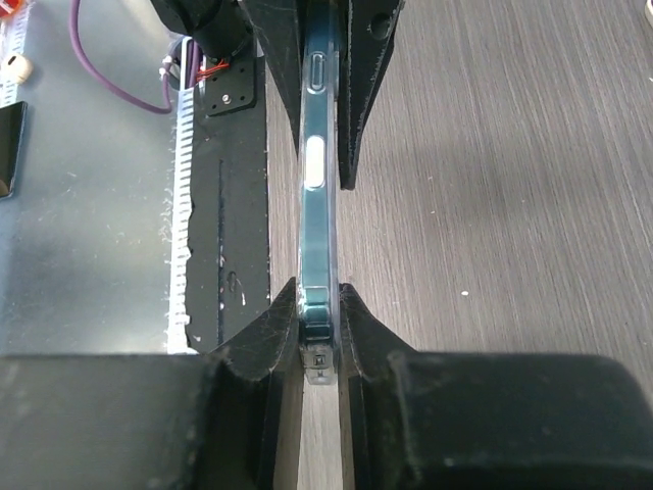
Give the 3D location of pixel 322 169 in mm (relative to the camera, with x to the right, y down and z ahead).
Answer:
(-2, -22, 118)

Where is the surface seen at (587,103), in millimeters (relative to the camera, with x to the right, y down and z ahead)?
(228, -124, 348)

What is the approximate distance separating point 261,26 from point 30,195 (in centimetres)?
60.6

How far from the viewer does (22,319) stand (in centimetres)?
52.7

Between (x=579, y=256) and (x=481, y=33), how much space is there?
0.240 m

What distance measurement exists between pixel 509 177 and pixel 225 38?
35.5cm

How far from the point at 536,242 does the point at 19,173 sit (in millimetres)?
707

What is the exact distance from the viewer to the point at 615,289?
0.309m

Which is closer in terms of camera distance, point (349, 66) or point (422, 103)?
point (349, 66)

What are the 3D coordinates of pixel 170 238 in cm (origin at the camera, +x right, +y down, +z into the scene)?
(-18.6, -0.7, 47.2)

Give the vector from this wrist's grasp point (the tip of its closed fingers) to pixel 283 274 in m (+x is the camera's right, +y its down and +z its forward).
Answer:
(-0.043, 0.012, 0.263)

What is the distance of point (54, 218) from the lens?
551mm

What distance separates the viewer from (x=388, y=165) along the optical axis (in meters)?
0.400

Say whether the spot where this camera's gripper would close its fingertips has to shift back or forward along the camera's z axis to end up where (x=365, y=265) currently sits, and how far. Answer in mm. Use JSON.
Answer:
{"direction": "forward", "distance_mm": 235}

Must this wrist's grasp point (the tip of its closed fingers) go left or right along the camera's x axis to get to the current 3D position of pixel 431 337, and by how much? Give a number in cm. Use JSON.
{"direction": "right", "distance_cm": 9.3}

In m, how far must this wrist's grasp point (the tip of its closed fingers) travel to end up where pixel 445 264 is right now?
0.235

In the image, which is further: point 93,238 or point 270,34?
point 93,238

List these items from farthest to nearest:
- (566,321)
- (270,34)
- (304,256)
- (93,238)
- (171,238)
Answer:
(93,238)
(171,238)
(566,321)
(270,34)
(304,256)

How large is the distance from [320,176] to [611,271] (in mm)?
303

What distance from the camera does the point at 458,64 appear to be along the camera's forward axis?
0.398 metres

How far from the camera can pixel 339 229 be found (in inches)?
15.83

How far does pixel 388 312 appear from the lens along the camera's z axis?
0.366m

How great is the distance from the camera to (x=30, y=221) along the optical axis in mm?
569

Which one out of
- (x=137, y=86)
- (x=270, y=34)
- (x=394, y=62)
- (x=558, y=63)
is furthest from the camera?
(x=137, y=86)

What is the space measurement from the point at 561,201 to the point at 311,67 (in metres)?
0.285

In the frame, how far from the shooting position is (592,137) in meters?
0.340

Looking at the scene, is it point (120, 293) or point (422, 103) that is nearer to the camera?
point (422, 103)
